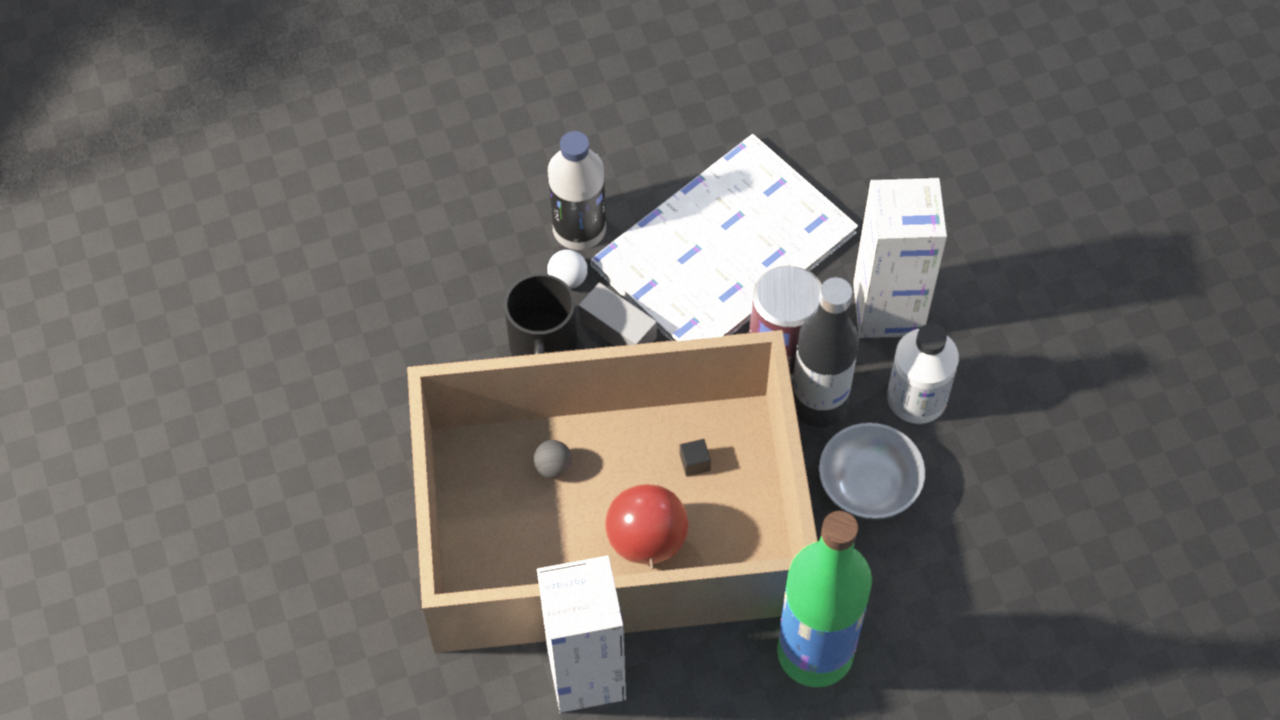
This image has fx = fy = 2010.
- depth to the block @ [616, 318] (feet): 7.0
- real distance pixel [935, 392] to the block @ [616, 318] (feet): 1.1
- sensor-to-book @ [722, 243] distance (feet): 7.3
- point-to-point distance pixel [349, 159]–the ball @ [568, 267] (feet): 1.0
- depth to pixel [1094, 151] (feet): 7.5
